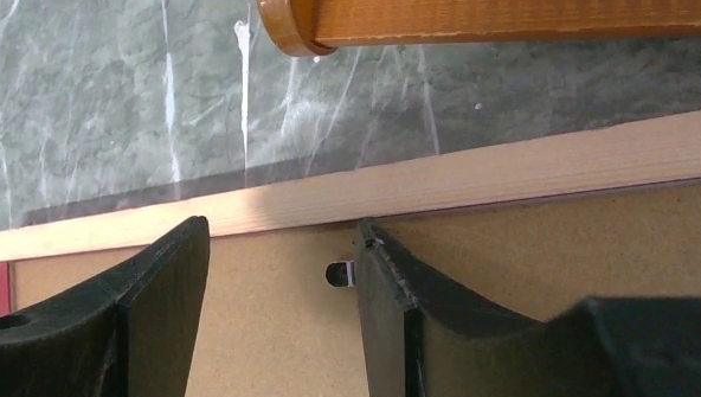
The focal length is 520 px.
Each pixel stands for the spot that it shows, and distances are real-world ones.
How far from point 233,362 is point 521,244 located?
0.343ft

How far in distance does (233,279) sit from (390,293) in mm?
100

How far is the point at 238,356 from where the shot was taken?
18.0cm

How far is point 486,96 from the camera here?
0.503ft

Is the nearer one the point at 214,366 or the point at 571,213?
the point at 571,213

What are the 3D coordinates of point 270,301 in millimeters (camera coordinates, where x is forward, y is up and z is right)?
(174, -35, -27)

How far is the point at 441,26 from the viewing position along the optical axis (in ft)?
0.440

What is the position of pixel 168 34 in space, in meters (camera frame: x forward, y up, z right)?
(0.209, 0.070, -0.078)

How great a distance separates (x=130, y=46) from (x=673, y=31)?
0.200 meters

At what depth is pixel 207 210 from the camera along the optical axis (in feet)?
0.575

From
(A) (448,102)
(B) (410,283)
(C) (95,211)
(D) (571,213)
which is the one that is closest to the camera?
(B) (410,283)

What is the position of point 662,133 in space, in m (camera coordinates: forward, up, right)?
(0.120, 0.015, 0.069)

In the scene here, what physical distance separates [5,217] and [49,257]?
6.4 centimetres

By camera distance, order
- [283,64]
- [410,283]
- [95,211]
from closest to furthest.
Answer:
[410,283] → [283,64] → [95,211]

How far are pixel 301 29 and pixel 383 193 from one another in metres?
0.053

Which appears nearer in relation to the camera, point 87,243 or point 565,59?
point 565,59

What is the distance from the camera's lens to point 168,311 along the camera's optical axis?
104mm

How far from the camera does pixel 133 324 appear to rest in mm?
83

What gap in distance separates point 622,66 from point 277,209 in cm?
10.5

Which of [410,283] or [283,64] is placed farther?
[283,64]

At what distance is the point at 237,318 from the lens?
0.590 feet

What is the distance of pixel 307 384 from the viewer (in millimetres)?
168

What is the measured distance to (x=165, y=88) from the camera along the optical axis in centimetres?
20.9
